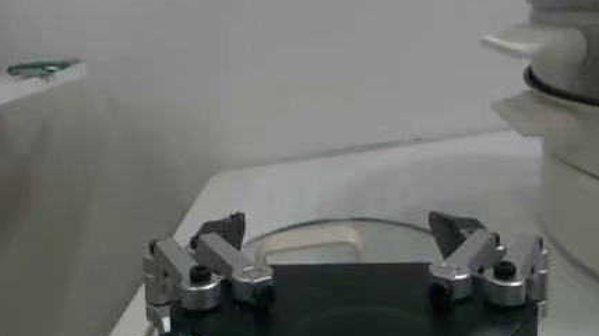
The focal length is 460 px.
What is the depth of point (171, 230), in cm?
79.1
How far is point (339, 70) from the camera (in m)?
0.694
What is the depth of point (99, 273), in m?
0.825
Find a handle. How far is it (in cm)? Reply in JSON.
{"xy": [550, 45], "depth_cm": 31.3}
